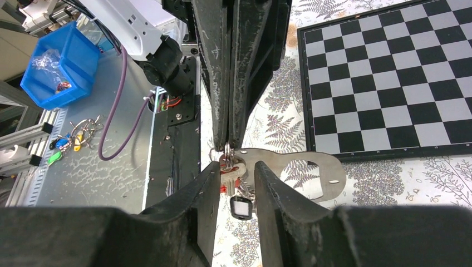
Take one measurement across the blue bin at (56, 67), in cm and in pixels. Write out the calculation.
Physical size ≈ 24.7 cm
Edge pixels: (29, 96), (92, 42)
Apparent size = √((92 − 29)² + (96 − 42)²) = 83 px
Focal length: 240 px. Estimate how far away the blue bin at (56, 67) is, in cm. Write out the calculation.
Distance = focal length × physical size ÷ apparent size = 240 × 24.7 ÷ 83 = 71.4 cm
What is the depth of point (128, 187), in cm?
52.1
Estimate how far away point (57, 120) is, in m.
0.740
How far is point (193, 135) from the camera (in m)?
0.522
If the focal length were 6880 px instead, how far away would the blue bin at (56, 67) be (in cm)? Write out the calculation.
Distance = focal length × physical size ÷ apparent size = 6880 × 24.7 ÷ 83 = 2047.4 cm
